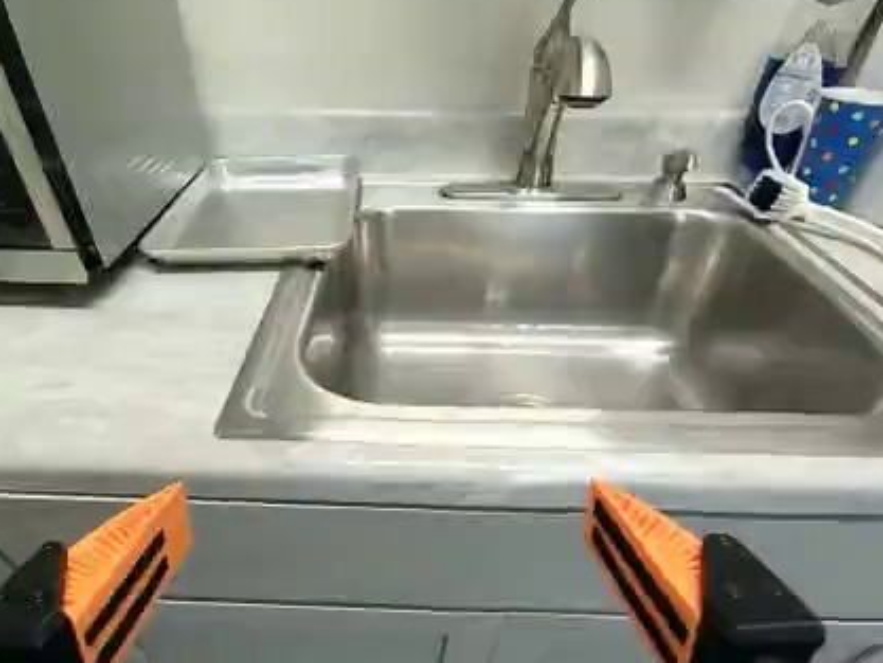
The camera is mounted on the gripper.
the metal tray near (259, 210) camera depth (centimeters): 67
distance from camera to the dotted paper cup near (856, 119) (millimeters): 573
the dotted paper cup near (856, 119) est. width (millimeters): 83
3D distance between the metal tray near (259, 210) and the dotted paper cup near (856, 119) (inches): 29
